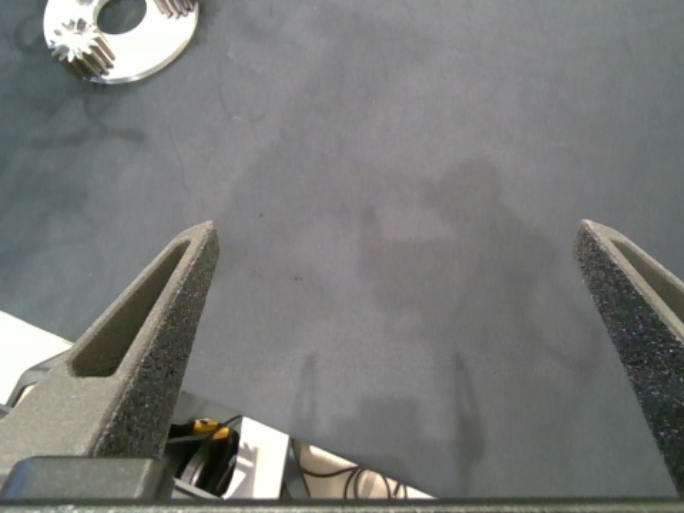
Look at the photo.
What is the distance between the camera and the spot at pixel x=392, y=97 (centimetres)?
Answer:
That's 37.9 centimetres.
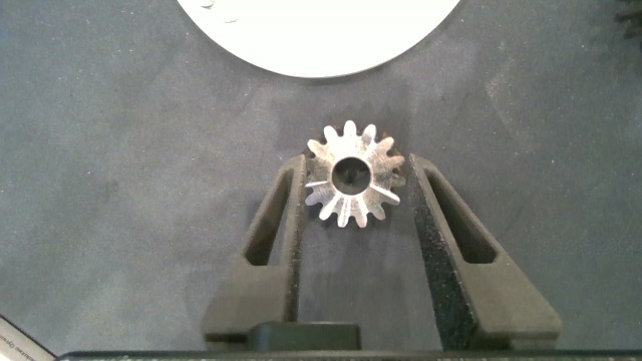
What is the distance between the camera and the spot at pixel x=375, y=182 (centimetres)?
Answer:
That's 13.4 centimetres.
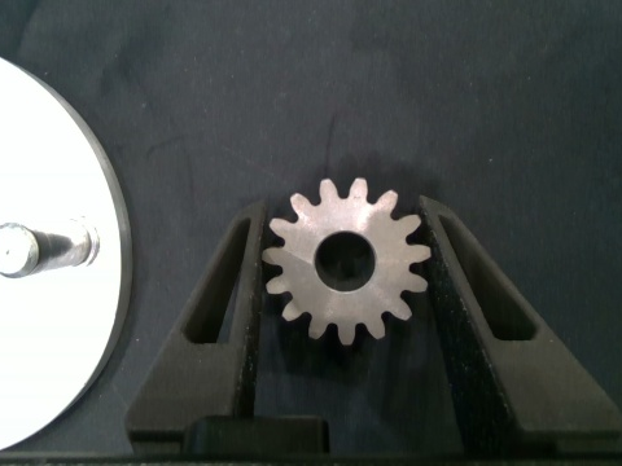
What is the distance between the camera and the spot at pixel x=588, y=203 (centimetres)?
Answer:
That's 12.2 centimetres.
